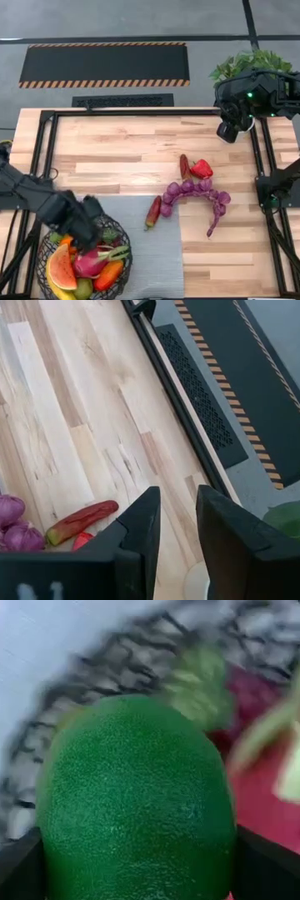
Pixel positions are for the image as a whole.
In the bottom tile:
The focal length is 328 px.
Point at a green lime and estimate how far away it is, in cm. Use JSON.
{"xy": [132, 816], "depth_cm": 8.5}
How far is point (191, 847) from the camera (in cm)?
8.5
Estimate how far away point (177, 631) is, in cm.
26.6
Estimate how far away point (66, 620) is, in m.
0.264
